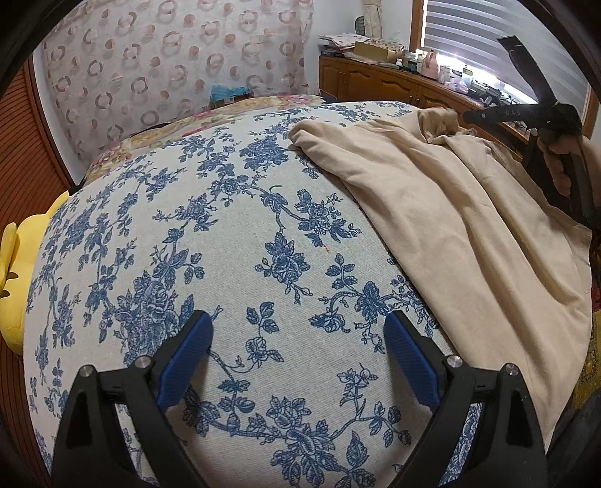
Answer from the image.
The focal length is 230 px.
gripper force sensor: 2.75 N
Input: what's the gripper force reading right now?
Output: 2.75 N
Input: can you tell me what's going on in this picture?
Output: a beige piece of fabric is lying on a surface covered in a blue floral print, with a gripper's jaws in front and another hand-held gripper off to the right.
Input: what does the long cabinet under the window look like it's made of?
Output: it looks like it's made of brown wood.
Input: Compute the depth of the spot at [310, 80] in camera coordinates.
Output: 179.4 cm.
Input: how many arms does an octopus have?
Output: an octopus has eight arms.
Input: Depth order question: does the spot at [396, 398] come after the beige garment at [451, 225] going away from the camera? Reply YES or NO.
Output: NO.
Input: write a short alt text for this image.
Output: wide-angle view from a gripper of beige cloth draped over a blue and white floral cover in a room.
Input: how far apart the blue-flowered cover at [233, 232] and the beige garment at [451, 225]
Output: 16.9 cm.
